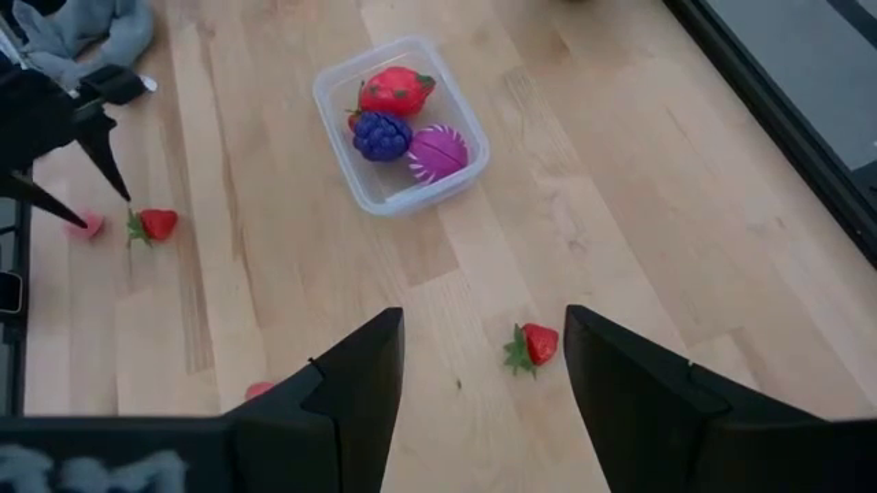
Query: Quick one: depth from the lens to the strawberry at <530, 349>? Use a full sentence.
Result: The distance from the camera to the strawberry at <530, 349> is 33.5 cm.
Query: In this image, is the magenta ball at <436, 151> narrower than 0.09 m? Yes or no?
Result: Yes
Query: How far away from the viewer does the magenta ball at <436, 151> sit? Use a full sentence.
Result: The camera is separated from the magenta ball at <436, 151> by 38.2 cm.
